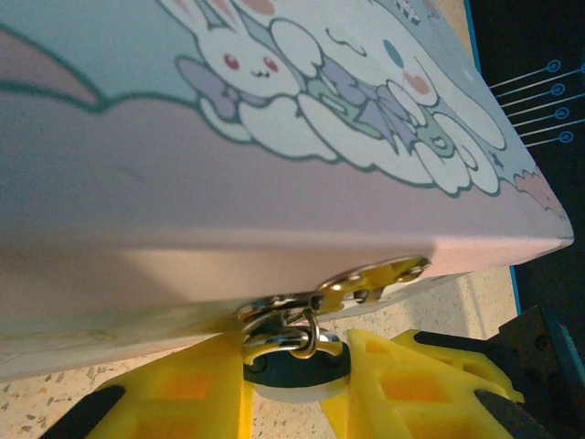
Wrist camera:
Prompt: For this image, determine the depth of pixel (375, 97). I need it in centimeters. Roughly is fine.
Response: 7 cm

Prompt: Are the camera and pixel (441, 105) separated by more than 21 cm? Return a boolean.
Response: false

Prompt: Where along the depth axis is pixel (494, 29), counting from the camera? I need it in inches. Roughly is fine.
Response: 23 in

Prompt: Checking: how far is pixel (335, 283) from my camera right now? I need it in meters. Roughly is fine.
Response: 0.06 m

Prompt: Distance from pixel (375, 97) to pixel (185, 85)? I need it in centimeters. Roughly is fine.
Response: 4 cm

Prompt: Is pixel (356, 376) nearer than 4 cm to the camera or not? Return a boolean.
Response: false

